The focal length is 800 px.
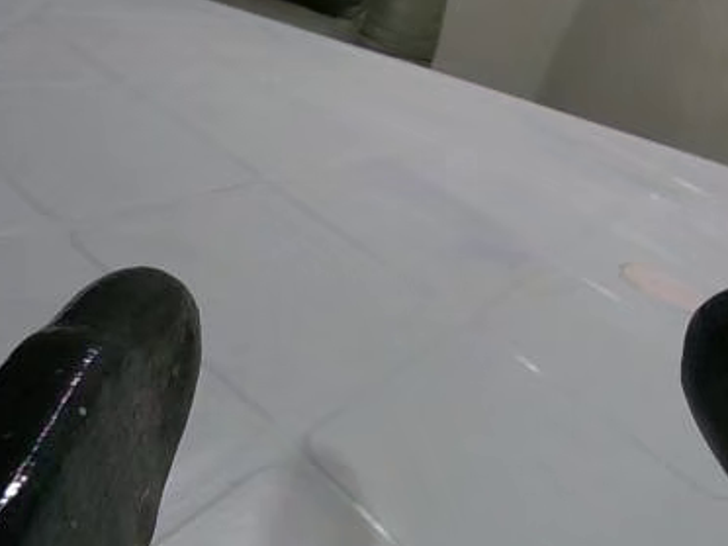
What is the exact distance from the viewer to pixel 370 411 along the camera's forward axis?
23.2 centimetres

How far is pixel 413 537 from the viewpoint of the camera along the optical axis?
0.19m

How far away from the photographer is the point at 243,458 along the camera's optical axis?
19.7 centimetres

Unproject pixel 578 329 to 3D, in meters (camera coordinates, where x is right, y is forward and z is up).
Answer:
(0.092, 0.333, -0.024)

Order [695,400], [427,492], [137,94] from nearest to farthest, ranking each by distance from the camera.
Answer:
[695,400] < [427,492] < [137,94]

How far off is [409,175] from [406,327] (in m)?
0.18

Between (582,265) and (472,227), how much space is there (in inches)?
2.44

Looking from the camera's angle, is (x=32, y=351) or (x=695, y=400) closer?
(x=32, y=351)

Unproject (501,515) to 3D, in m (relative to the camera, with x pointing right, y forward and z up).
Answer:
(0.037, 0.210, -0.064)

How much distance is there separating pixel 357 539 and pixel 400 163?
0.30 meters

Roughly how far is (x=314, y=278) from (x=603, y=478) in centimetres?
12.2

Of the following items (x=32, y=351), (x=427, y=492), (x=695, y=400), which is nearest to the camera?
(x=32, y=351)

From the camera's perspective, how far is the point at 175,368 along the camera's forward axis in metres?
0.09

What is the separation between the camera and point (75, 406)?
69mm

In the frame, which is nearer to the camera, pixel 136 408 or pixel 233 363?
pixel 136 408

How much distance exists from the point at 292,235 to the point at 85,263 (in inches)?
3.63

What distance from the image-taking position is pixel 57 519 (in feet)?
0.21

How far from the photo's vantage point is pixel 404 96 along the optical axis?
0.62m

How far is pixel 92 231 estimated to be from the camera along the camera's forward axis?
27.0 cm

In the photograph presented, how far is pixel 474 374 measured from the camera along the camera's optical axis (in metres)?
0.27

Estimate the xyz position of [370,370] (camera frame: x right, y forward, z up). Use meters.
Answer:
(0.003, 0.252, -0.031)

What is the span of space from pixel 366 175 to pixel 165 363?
33.9cm
